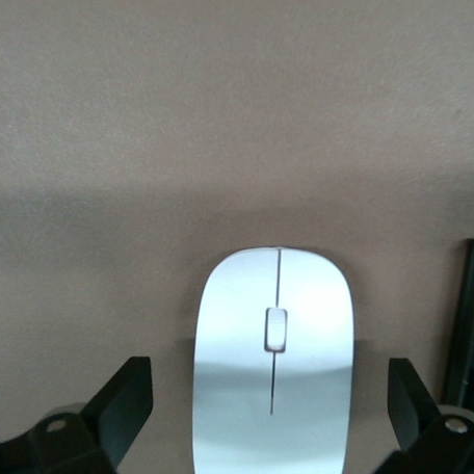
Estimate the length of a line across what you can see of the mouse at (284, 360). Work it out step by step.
Real size: about 5.4 cm
Edge pixels: (194, 360), (352, 360)
Apparent size = 352 - 194 = 158 px
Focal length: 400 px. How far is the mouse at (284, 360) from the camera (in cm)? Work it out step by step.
Distance = focal length * real size / apparent size = 400 * 5.4 / 158 = 13.7 cm
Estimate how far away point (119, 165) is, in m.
0.15
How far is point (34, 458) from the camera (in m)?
0.09
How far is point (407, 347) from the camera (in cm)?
16.2
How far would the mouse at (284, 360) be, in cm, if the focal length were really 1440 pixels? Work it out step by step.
Distance = focal length * real size / apparent size = 1440 * 5.4 / 158 = 49.2 cm
